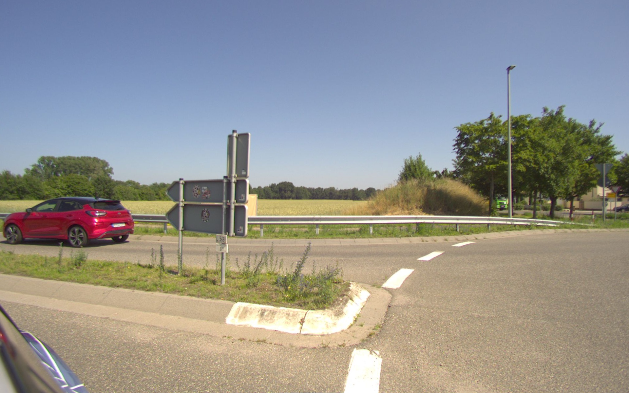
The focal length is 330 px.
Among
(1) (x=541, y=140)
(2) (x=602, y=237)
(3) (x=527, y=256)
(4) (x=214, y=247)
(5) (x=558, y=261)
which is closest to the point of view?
(5) (x=558, y=261)

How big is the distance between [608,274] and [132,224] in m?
11.7

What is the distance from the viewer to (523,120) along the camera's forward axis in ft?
75.3

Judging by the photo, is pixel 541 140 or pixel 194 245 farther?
pixel 541 140

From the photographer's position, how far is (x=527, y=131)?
21.6 m

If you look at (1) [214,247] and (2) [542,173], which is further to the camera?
(2) [542,173]

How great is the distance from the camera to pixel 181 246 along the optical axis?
1080cm

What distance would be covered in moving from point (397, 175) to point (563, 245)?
34489mm

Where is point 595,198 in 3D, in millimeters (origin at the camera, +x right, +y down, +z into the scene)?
(55666, 560, 63569)

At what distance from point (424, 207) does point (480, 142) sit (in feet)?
21.6

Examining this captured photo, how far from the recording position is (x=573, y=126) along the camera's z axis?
103 ft

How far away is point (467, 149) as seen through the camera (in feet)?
82.9

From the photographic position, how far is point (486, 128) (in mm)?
22669

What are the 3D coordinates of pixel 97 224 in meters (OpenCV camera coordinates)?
(-6.31, 0.83, 9.73)

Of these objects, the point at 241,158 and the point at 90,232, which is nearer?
the point at 241,158

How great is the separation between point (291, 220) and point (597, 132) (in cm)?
3363

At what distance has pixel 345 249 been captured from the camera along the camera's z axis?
32.4 ft

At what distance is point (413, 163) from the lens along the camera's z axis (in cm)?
4413

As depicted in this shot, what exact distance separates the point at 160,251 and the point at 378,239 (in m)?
6.93

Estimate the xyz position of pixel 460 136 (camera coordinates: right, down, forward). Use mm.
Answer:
(11781, -4493, 25600)

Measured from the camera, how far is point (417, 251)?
9360mm

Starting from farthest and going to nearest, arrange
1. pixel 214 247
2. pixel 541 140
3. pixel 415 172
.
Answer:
pixel 415 172 → pixel 541 140 → pixel 214 247

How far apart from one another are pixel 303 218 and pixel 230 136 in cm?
689
